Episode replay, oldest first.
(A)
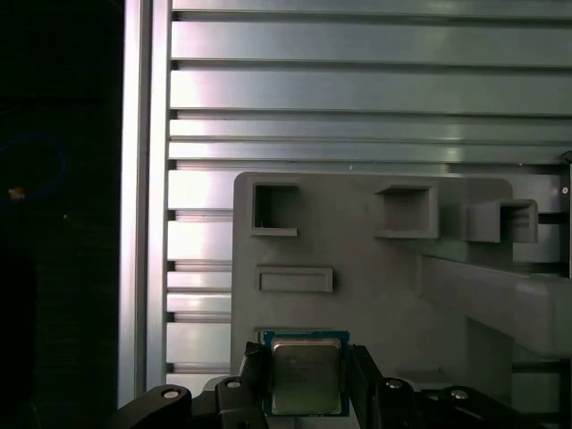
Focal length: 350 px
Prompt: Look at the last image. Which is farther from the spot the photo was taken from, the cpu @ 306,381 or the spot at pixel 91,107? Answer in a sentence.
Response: It's the spot at pixel 91,107.

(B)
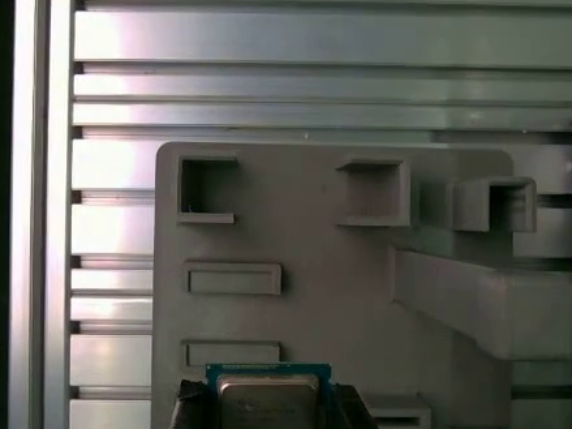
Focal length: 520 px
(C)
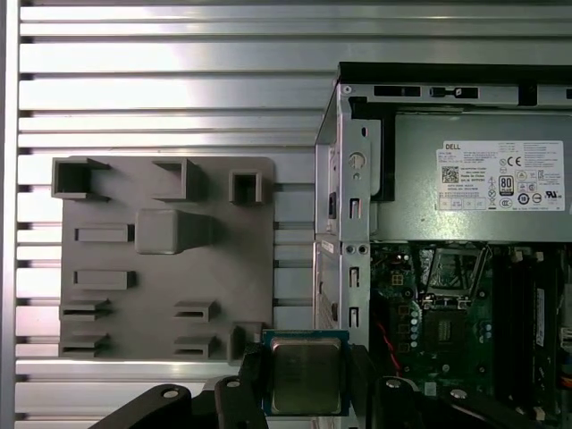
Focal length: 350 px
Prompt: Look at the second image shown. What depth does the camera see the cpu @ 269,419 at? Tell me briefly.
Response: 150 mm from the camera.

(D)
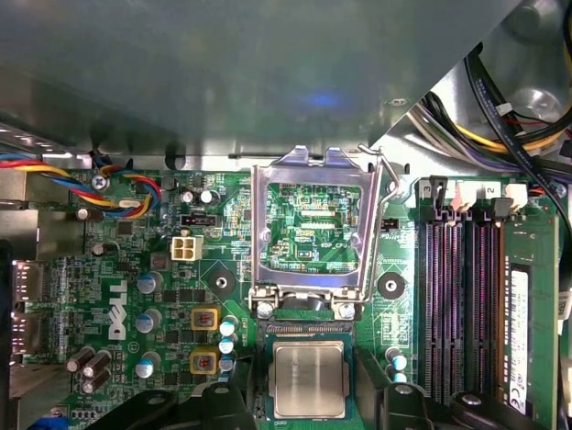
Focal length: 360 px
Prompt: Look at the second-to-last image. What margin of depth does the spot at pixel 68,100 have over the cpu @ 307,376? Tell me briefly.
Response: Estimated 226 mm.

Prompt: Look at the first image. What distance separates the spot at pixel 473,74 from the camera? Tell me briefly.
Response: Approximately 283 mm.

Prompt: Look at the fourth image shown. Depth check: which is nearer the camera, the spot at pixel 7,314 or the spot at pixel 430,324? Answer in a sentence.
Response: The spot at pixel 7,314 is the nearer one.

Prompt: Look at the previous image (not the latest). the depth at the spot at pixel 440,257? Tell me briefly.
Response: About 350 mm from the camera.

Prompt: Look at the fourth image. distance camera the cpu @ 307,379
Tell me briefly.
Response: 154 mm or so.

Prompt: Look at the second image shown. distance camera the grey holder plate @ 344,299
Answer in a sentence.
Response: The depth is 316 mm.

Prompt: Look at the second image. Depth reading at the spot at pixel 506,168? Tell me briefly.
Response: 329 mm.

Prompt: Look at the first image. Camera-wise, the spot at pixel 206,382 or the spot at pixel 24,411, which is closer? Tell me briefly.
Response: The spot at pixel 206,382, by the look of it.

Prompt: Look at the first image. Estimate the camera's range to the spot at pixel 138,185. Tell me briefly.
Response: 276 mm.

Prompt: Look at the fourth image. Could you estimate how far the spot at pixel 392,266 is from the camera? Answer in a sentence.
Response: The depth is 163 mm.

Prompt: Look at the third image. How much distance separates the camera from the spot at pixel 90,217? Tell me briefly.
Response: Looks like 362 mm.

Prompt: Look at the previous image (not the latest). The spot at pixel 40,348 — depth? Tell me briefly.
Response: Around 366 mm.

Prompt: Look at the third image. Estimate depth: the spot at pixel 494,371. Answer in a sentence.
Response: I'd estimate 347 mm.

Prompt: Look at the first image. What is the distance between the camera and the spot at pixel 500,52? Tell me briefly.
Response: Roughly 284 mm from the viewpoint.

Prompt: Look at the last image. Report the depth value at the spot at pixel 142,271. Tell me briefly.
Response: About 163 mm from the camera.

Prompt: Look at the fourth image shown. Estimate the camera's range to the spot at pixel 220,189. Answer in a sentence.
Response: It's roughly 164 mm from the lens.

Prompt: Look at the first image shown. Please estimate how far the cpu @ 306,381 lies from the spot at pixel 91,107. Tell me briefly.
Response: roughly 1254 mm

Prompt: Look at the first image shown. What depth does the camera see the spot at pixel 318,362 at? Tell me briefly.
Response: Roughly 147 mm.

